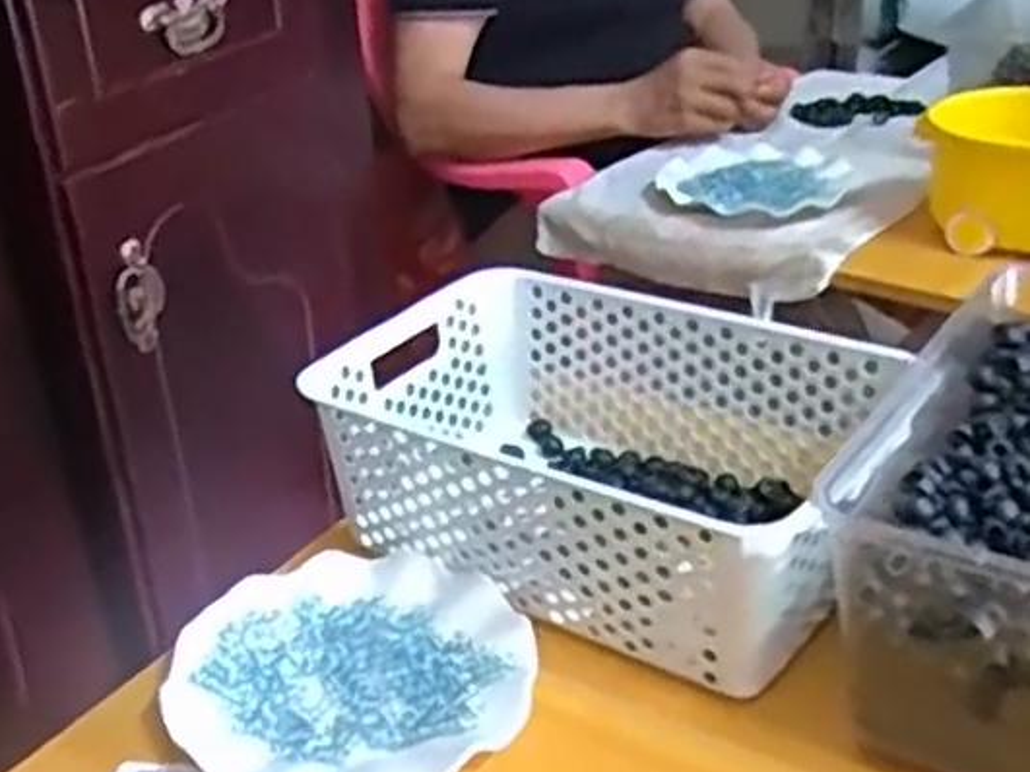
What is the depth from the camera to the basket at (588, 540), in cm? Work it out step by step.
Opposite edges: (294, 381), (829, 552)
Real size parallel to the image plane ≈ 32.6 cm
Apparent size = √((829 − 294)² + (552 − 381)²) = 562 px
Focal length ≈ 1260 px
Distance = focal length × real size ÷ apparent size = 1260 × 32.6 ÷ 562 = 73.1 cm
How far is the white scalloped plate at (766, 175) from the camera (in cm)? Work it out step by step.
Opposite edges: (654, 178), (854, 183)
Real size parallel to the image plane ≈ 19.9 cm
Apparent size = √((854 − 654)² + (183 − 178)²) = 200 px
Distance = focal length × real size ÷ apparent size = 1260 × 19.9 ÷ 200 = 125.4 cm
